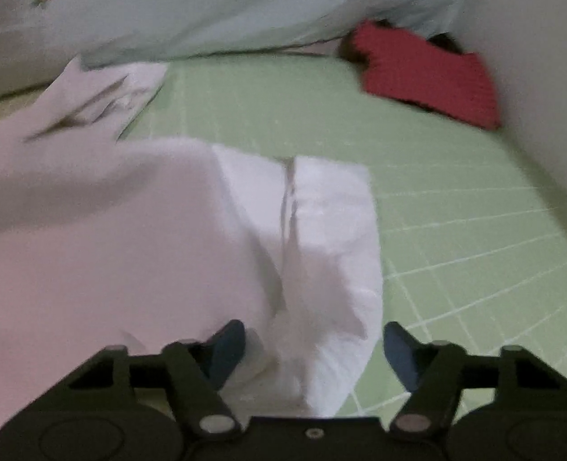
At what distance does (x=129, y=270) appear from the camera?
0.729ft

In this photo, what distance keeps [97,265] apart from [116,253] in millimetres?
18

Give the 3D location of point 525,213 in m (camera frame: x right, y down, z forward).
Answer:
(0.331, -0.027, 0.369)

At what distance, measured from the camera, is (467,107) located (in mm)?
500

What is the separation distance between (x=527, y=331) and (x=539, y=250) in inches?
5.48

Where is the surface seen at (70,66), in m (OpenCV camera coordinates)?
(-0.320, -0.241, 0.374)

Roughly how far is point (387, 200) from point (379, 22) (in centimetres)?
47.3

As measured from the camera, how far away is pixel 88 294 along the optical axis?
204 mm

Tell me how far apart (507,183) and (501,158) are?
3.08 inches

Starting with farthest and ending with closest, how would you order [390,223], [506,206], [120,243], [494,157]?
[494,157] > [506,206] > [390,223] > [120,243]

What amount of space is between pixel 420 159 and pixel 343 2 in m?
0.330

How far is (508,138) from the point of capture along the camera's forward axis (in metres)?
0.533

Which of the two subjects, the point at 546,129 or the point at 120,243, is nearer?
the point at 120,243

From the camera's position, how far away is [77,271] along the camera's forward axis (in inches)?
8.40

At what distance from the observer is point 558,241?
0.342 m

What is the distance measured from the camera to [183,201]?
0.268 m

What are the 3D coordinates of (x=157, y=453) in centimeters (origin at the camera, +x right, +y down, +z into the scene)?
(-2.2, 3.7, 4.4)

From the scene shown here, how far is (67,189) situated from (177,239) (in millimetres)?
128

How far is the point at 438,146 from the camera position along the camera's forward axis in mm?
432

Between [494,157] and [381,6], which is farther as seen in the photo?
[381,6]

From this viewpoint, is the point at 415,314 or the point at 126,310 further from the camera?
the point at 415,314

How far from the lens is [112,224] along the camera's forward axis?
0.245 metres

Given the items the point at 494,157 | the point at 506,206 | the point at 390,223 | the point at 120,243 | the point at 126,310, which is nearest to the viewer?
the point at 126,310
